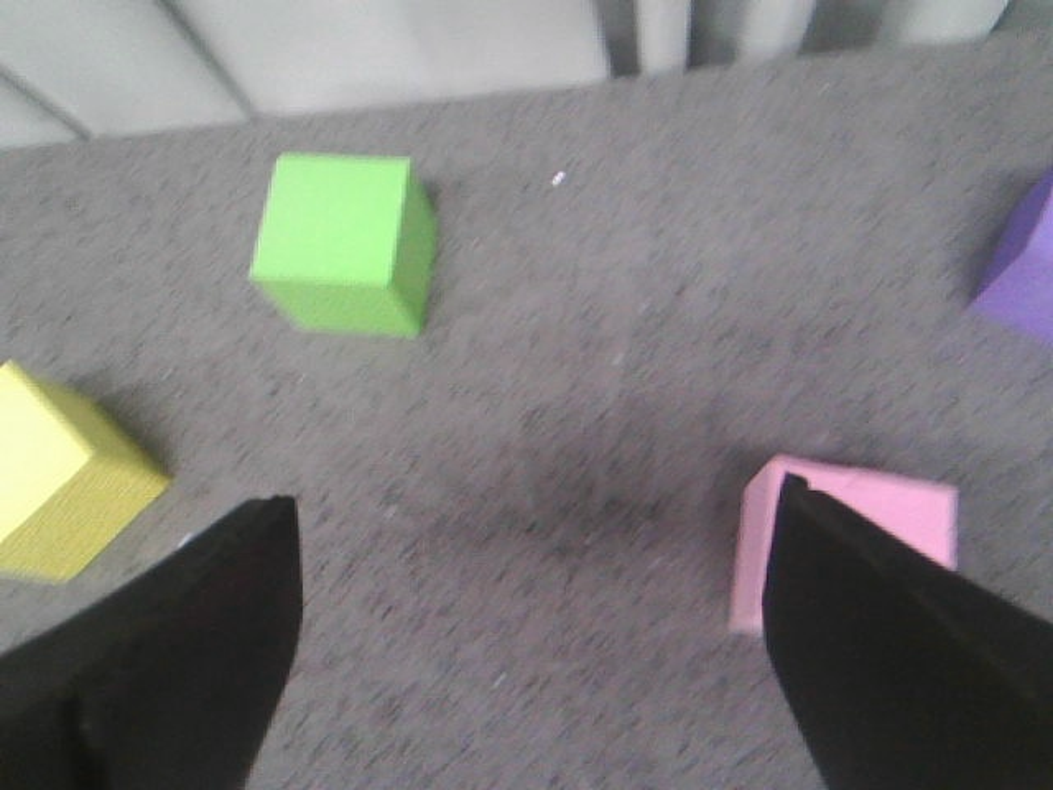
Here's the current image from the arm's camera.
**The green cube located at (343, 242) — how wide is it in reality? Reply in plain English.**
8.6 cm

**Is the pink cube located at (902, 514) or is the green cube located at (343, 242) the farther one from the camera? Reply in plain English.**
The green cube is the farther one.

